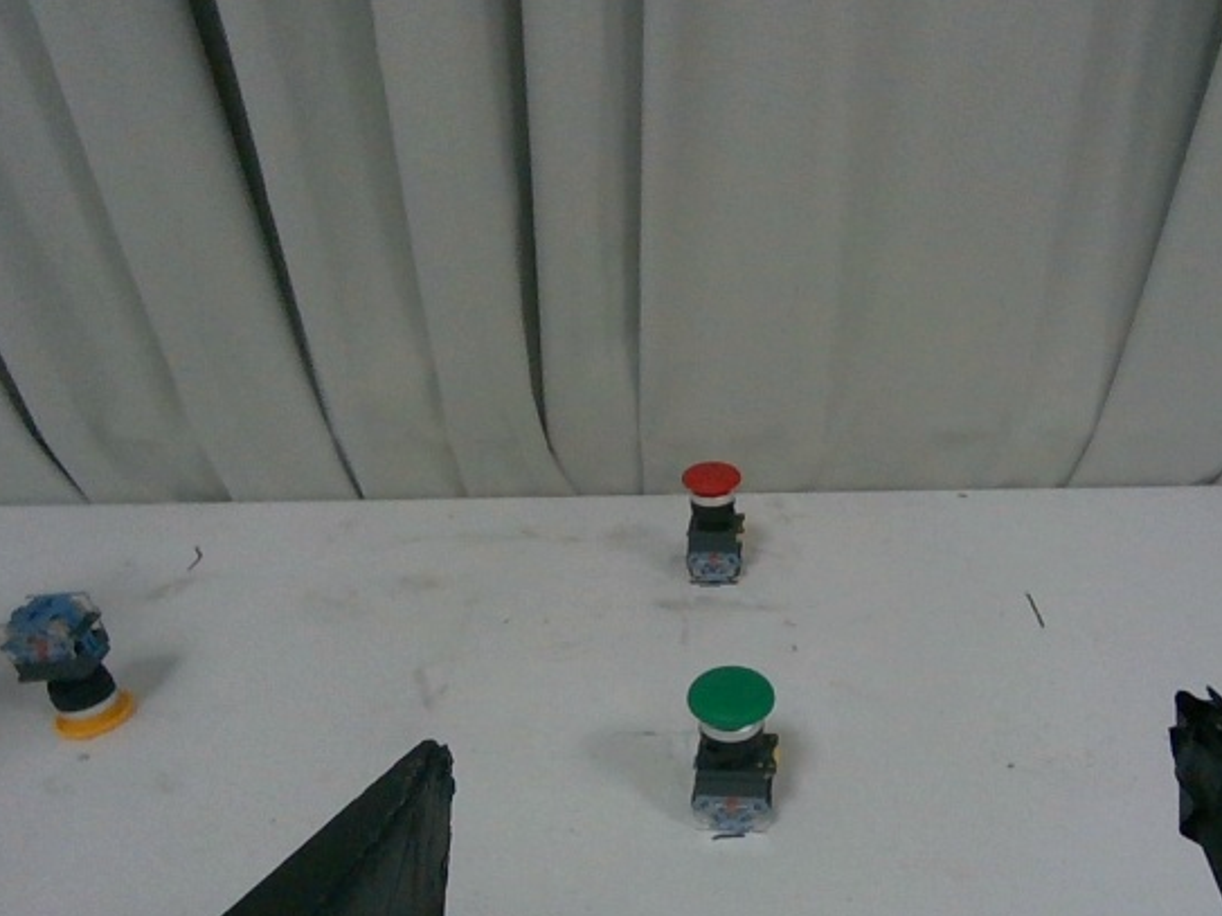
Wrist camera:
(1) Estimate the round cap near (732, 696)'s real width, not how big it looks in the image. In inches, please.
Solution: 1.5 inches.
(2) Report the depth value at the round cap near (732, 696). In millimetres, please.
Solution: 396 millimetres.
